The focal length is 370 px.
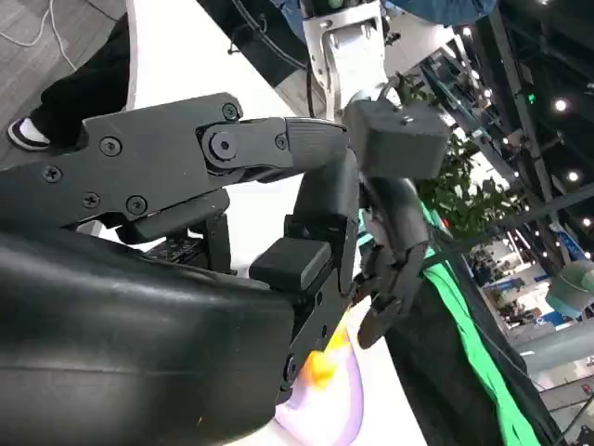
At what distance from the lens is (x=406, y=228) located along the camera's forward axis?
0.272 m
